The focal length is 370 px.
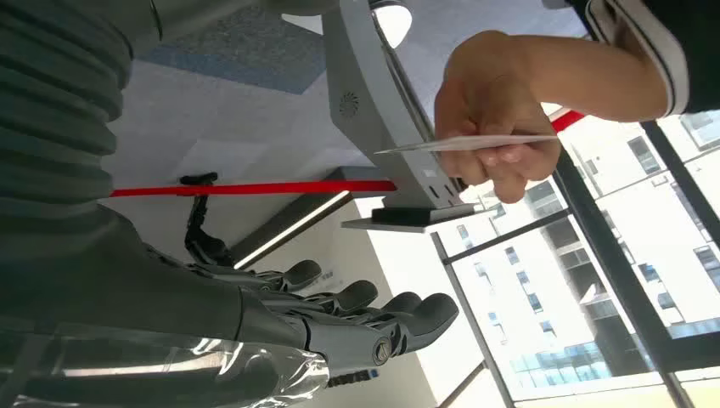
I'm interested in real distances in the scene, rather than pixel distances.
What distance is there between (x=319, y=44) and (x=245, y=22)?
41.4 cm

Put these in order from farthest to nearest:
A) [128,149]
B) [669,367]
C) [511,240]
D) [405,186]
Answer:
1. [511,240]
2. [669,367]
3. [128,149]
4. [405,186]

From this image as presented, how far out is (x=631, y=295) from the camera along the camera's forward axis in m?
2.827

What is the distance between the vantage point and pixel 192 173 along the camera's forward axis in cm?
257.1

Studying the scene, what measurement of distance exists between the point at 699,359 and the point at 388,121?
3.020 meters

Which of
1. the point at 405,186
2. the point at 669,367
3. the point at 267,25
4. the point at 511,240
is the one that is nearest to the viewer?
the point at 405,186

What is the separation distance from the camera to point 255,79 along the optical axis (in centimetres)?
187.7

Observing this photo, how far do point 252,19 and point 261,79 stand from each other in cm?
41.7

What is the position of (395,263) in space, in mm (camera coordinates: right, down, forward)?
(291, 436, 2912)

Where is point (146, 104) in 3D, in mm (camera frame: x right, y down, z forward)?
(-1016, -498, 1736)

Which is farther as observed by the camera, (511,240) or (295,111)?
(511,240)

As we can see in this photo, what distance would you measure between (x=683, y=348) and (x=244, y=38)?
352.5 centimetres

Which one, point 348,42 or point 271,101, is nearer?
point 348,42

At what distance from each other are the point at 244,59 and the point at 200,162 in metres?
1.022

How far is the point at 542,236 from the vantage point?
346.1cm

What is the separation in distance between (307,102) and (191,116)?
68.4cm

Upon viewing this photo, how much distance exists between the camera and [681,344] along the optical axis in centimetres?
264.8

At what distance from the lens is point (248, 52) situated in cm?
166.4

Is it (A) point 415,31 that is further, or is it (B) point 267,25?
(A) point 415,31

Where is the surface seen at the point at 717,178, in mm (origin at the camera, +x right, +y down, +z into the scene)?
(2681, -231, 2711)

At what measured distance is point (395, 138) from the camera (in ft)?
4.037

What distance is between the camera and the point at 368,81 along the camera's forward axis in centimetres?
128.5

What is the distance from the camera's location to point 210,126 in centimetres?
211.8
